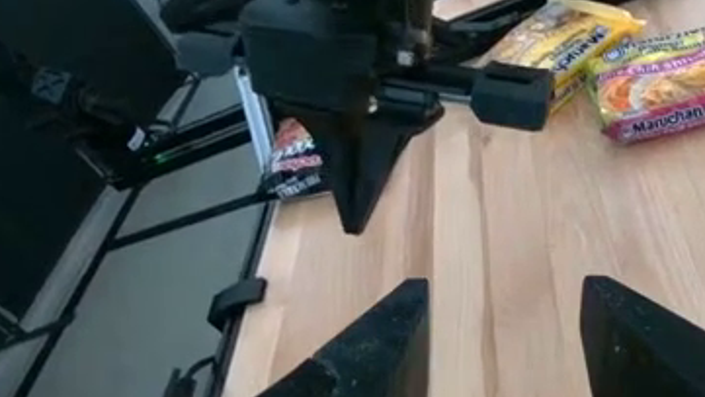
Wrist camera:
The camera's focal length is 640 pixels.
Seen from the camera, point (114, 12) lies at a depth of 3200mm.
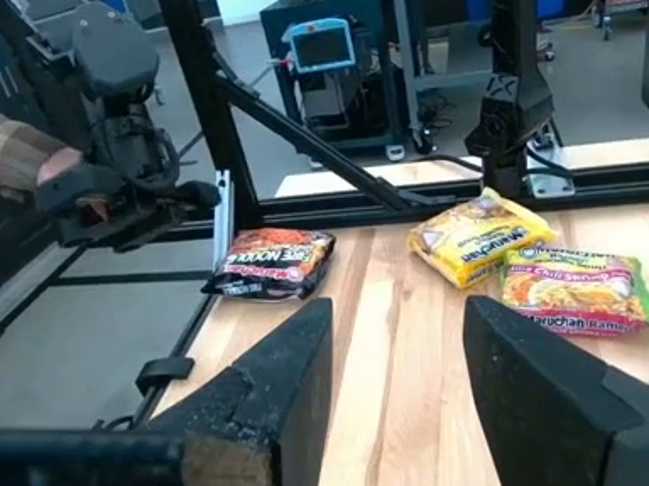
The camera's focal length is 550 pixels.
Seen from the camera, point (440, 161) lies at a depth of 856mm.
